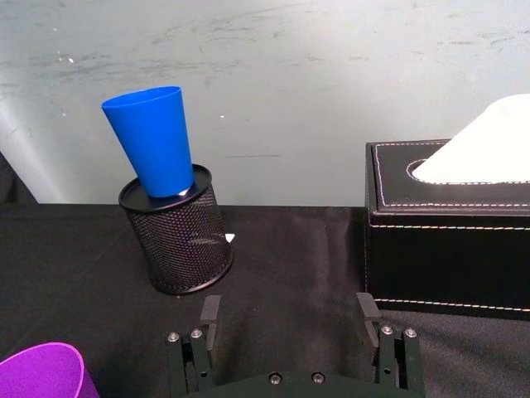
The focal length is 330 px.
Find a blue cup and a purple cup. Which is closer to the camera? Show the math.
Blue cup: pixel (147, 122), depth ≈ 23.9 cm
Purple cup: pixel (46, 371), depth ≈ 18.1 cm
Depths: 18.1 < 23.9
Closer to the camera: purple cup
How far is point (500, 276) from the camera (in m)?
0.219
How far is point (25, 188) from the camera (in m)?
0.805
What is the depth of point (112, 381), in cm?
24.2
